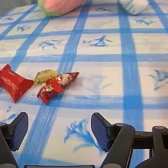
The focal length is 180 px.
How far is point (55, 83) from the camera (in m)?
0.270
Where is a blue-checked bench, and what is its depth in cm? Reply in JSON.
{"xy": [107, 56], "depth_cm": 32.5}
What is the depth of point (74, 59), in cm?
33.8
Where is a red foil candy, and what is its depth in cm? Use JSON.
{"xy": [57, 85], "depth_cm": 26.5}
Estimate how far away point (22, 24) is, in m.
0.545
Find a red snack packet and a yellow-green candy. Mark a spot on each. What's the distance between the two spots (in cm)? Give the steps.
Red snack packet: at (11, 82), depth ≈ 28.0 cm
Yellow-green candy: at (44, 75), depth ≈ 29.8 cm
Difference in the image plane ≈ 5.4 cm
Depth difference = 29.8 - 28.0 = 1.8 cm
Distance = sqrt(difference in the image plane^2 + depth difference^2) = sqrt(5.4^2 + 1.8^2) = 5.7 cm
